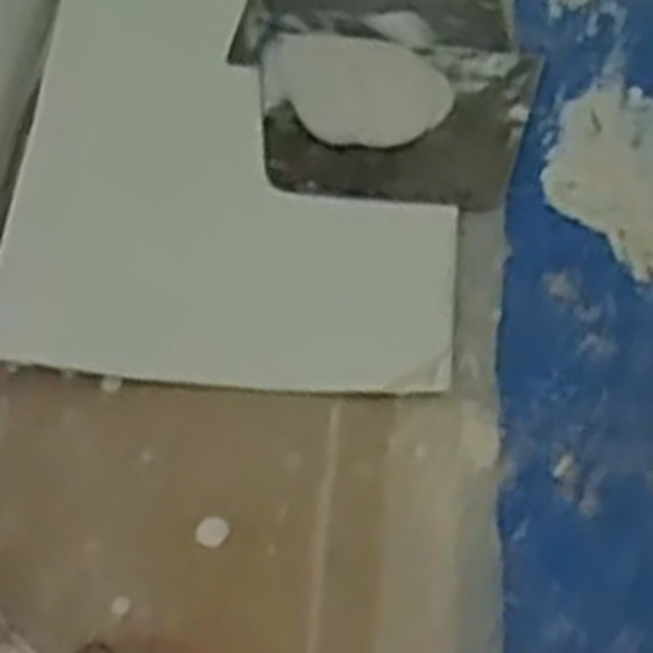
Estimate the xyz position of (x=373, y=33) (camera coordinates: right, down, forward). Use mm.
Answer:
(24, -152, 727)

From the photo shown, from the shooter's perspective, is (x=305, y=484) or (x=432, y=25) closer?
(x=305, y=484)

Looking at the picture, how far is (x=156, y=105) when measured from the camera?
0.689 m

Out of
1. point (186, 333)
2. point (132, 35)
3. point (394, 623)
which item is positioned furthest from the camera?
point (132, 35)

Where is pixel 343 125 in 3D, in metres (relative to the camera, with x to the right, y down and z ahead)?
(0.008, -0.100, 0.701)

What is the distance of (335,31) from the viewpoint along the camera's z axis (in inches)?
28.77

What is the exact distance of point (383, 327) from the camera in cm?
64.1

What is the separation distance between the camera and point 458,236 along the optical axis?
667 mm

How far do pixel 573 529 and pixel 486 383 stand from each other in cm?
7.5

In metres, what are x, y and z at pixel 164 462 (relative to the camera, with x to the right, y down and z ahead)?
(-0.070, 0.058, 0.619)

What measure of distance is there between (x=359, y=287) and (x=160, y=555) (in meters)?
0.151

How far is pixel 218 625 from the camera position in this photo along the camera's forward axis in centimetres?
58.3

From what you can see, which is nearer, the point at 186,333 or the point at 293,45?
the point at 186,333

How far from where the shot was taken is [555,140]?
2.296 feet

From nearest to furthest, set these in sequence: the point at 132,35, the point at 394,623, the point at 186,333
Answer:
the point at 394,623, the point at 186,333, the point at 132,35

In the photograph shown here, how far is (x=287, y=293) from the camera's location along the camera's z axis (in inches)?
25.55

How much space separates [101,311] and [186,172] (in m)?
0.084

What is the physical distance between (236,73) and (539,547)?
287mm

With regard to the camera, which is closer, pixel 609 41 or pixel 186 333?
pixel 186 333

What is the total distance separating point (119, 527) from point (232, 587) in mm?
55

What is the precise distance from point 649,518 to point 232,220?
23.5 cm

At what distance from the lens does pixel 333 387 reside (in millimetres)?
632

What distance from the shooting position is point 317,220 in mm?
673
